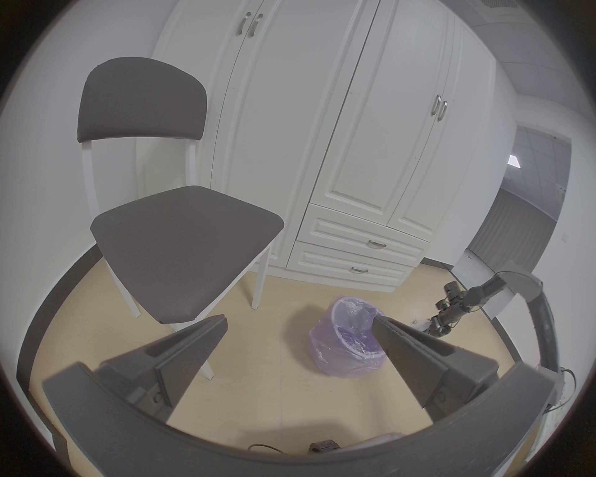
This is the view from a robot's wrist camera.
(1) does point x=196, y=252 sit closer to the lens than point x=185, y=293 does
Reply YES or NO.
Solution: NO
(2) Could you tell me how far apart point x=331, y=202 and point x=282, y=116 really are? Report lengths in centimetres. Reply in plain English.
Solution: They're about 37 centimetres apart.
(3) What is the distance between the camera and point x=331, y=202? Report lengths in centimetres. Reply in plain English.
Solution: About 64 centimetres.
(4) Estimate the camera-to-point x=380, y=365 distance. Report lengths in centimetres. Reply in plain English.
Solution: Somewhere near 38 centimetres.
